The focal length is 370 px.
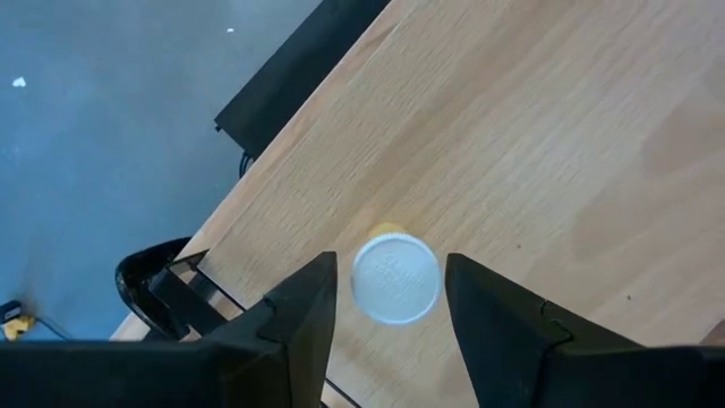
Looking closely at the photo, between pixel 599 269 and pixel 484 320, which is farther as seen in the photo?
pixel 599 269

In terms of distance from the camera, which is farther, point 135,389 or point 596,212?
point 596,212

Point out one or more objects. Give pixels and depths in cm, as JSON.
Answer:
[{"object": "white cap", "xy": [394, 278], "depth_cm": 10.5}]

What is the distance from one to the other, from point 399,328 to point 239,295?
7.5 cm

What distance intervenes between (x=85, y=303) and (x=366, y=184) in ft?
2.768

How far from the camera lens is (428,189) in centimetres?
16.3

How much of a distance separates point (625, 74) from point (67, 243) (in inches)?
36.90

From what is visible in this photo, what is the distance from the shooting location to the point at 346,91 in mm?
163

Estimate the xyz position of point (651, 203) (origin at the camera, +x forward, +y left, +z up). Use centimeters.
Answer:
(15.9, -12.6, 0.2)

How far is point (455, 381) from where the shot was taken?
0.167 m

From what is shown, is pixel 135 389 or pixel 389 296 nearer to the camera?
pixel 135 389

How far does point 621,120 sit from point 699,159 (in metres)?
0.038

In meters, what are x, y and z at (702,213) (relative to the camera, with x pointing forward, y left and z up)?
(0.158, -0.147, -0.003)

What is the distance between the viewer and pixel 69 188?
73.6cm

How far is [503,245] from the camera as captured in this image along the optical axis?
0.534 ft

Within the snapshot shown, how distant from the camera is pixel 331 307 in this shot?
8.9 centimetres

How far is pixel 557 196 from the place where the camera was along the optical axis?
16.1cm

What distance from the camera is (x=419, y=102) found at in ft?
0.529
